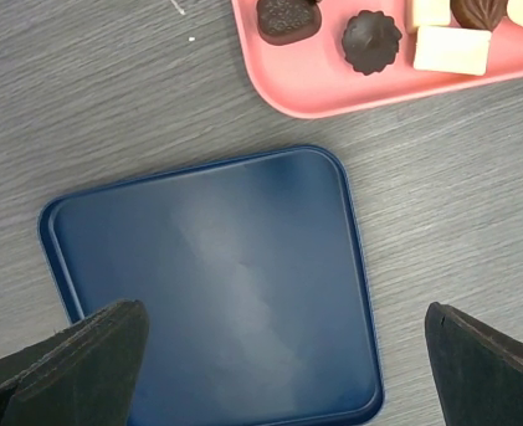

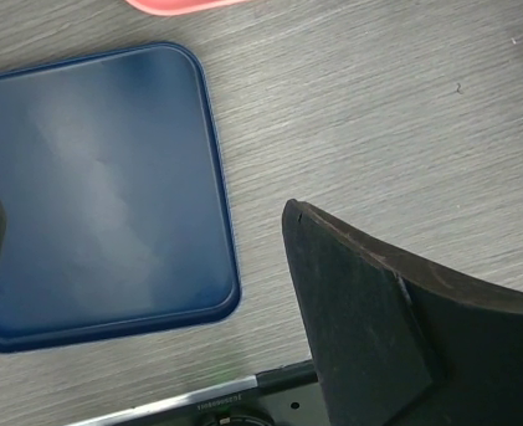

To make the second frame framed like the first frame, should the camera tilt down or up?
Up.
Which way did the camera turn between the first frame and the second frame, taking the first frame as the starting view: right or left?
Right.
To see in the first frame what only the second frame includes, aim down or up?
Down.
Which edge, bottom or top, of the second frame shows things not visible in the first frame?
Bottom.
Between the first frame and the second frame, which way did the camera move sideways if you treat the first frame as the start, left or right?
Right.
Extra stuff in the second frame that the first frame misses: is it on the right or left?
Right.
